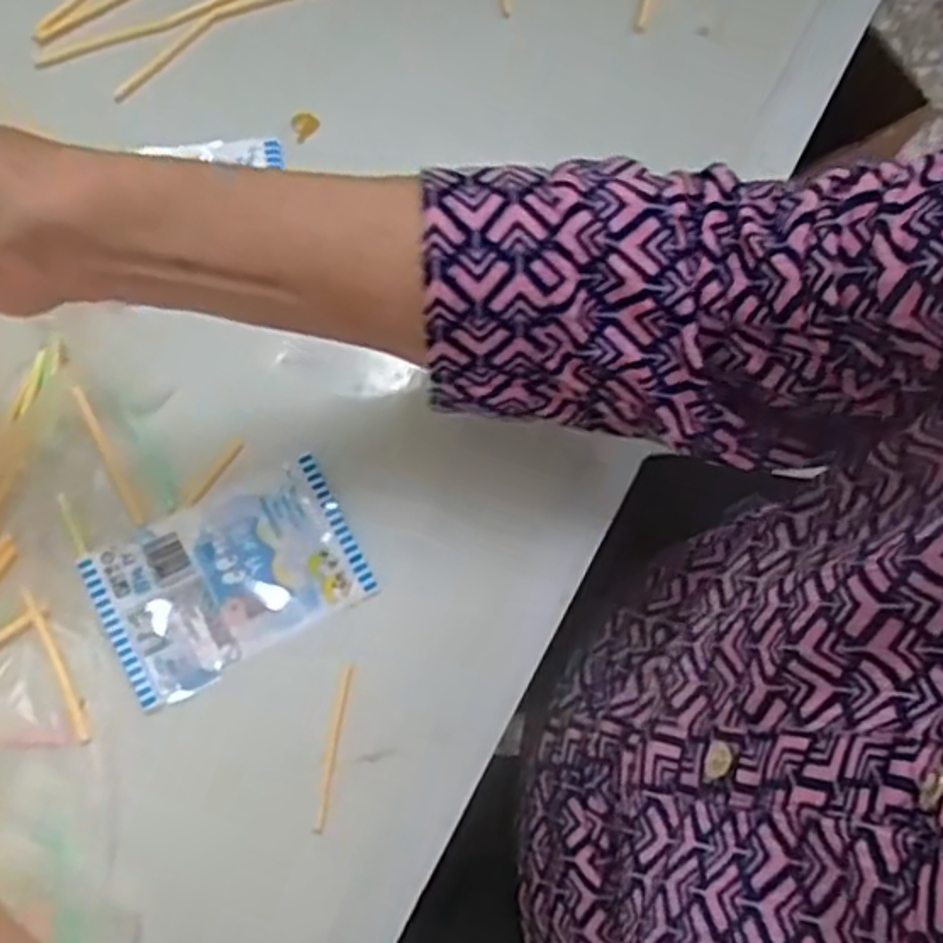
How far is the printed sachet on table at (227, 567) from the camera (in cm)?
40.5
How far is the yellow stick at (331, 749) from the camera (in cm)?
39.2
